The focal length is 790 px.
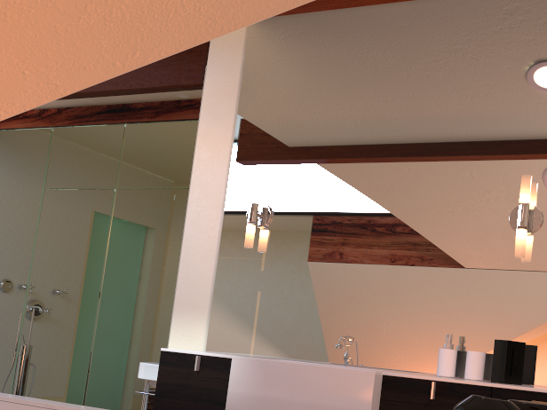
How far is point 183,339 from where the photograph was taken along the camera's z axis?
3.81 metres

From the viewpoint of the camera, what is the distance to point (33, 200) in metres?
5.99

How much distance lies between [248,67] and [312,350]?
1.46 meters

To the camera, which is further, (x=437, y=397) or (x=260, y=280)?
(x=260, y=280)

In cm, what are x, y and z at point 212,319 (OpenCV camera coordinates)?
(-29, 54, 373)

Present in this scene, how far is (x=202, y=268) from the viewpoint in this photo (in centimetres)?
384

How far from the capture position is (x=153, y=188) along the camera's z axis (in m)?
5.47

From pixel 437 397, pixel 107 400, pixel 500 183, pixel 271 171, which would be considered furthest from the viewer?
pixel 107 400

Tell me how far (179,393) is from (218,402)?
20cm

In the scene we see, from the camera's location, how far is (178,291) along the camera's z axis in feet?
12.7

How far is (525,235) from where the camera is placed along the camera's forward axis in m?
3.04

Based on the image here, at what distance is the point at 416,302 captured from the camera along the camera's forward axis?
10.7ft

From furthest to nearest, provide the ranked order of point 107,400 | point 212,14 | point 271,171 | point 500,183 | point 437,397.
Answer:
point 107,400 → point 271,171 → point 500,183 → point 437,397 → point 212,14

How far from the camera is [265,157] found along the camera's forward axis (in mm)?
3807

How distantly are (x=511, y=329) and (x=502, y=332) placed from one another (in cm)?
4

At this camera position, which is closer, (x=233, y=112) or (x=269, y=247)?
(x=269, y=247)

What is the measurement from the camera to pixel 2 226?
20.0 ft

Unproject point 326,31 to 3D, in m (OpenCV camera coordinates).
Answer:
(0.25, -0.82, 3.84)

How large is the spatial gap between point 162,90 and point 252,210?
1.05 meters

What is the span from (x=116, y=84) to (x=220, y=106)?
2.39 feet

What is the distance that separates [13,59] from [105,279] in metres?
4.45

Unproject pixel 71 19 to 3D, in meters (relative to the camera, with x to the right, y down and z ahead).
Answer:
(-0.28, -0.25, 1.13)
